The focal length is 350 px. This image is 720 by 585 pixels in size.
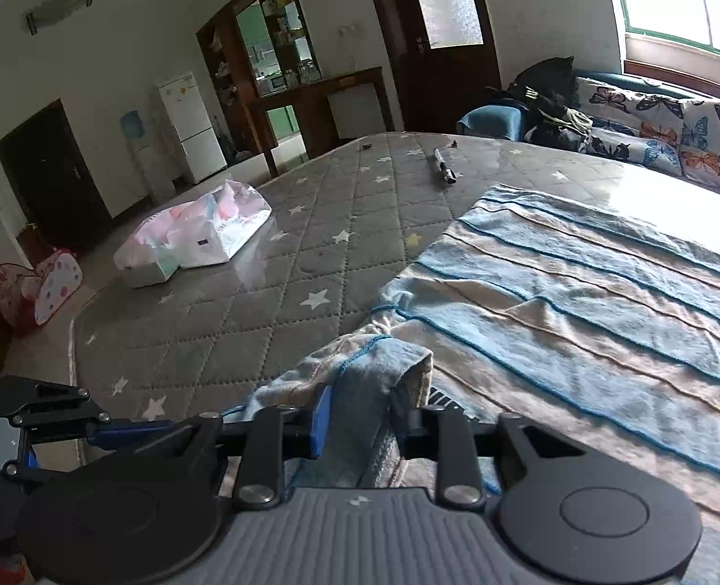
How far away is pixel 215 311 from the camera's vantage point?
312mm

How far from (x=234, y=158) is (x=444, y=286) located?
16.502ft

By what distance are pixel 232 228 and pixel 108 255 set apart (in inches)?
144.71

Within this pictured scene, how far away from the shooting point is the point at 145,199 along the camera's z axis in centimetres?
407.3

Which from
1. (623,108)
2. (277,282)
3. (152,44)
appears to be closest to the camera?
(277,282)

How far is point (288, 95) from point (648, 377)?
2850mm

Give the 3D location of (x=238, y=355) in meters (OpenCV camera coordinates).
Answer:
(-0.093, 0.048, 0.256)

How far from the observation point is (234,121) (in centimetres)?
440.4

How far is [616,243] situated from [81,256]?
4951 millimetres

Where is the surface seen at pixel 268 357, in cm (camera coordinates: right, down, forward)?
(-6.6, 4.7, 24.6)

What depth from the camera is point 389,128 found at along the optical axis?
8.757 feet

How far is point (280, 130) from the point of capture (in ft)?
14.983

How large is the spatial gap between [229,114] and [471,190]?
5142mm

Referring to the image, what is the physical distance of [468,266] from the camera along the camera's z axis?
0.269 meters

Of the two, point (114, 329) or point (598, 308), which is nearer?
point (598, 308)

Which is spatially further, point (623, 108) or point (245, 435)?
point (623, 108)

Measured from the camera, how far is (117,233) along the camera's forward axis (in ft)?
11.618

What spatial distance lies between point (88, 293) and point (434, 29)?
3.645 m

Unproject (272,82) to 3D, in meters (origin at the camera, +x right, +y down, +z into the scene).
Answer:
(-1.281, -3.121, 4.404)

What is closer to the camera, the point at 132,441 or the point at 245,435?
the point at 245,435

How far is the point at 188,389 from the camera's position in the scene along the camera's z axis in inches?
9.37

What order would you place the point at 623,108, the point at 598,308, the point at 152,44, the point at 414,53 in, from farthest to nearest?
the point at 152,44, the point at 414,53, the point at 623,108, the point at 598,308

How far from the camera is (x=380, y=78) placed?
2.398 meters
